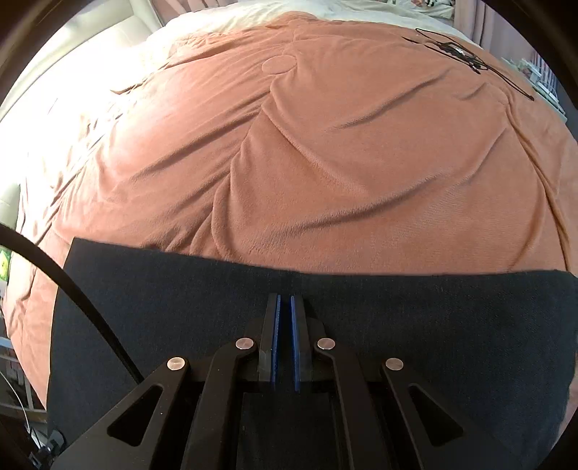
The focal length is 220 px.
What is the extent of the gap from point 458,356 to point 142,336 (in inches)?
9.11

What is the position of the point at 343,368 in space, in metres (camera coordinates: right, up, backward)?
(0.020, -0.044, -0.073)

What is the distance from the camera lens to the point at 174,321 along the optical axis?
5.94 inches

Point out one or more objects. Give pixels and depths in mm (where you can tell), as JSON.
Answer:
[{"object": "black cable", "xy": [72, 289]}, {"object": "pants", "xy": [397, 325], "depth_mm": 117}, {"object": "orange blanket", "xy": [325, 163]}]

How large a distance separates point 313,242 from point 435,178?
0.319ft

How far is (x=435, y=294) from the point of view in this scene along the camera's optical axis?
11.9 cm

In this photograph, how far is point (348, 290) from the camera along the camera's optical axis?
0.435 ft

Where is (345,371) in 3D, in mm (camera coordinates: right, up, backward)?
(21, -45, -71)

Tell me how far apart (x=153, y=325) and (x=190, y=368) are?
103 millimetres

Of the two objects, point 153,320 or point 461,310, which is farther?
point 153,320

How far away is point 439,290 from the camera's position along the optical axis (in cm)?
11.9

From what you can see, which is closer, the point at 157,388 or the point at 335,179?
the point at 157,388

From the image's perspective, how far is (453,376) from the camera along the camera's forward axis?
0.096m

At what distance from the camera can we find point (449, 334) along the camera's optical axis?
4.19 inches

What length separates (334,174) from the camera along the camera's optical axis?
5.67 inches

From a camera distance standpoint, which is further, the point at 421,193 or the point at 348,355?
the point at 421,193

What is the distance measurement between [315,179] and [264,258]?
0.205 feet

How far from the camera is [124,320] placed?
15.7cm
